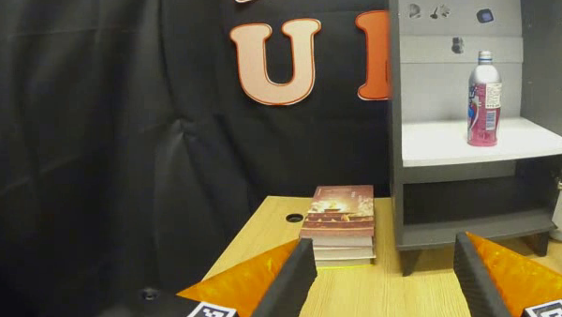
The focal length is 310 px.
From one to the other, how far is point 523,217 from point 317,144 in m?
0.681

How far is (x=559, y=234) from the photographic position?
19.43 inches

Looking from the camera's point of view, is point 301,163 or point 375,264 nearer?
point 375,264

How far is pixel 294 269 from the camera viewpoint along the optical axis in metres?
0.132

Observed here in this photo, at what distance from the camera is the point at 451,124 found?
63.6 centimetres

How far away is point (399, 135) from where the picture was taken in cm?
44.6

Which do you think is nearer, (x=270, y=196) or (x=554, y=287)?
(x=554, y=287)

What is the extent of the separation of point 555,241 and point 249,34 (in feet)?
3.768

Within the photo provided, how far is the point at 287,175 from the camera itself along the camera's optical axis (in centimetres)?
111.0

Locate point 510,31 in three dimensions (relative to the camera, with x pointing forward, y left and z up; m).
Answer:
(0.532, -0.558, 0.357)

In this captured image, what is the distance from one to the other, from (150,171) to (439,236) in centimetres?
88.4

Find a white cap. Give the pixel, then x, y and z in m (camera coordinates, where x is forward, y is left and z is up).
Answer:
(484, 56), at (0.410, -0.347, 0.197)

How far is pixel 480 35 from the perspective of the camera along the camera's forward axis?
0.567 meters

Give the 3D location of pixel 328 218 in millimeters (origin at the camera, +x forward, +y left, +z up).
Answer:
(705, -104, -164)

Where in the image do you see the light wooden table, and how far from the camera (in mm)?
[356,316], 518 mm

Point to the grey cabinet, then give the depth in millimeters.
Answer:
(393, 73), 409 millimeters

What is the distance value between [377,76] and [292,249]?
0.825 metres

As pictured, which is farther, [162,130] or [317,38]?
[162,130]

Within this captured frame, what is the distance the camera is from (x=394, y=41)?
0.387 meters

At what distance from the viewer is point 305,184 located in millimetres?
1099
